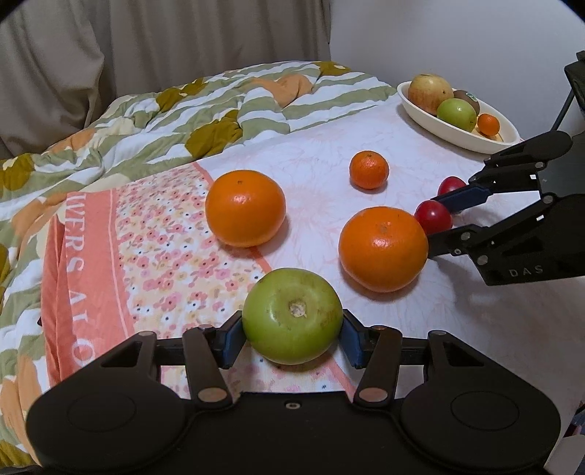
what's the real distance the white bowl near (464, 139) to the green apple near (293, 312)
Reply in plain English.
Best guess: 29.8 cm.
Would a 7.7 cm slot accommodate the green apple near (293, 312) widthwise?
yes
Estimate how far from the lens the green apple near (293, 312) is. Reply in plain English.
Close to 12.4 cm.
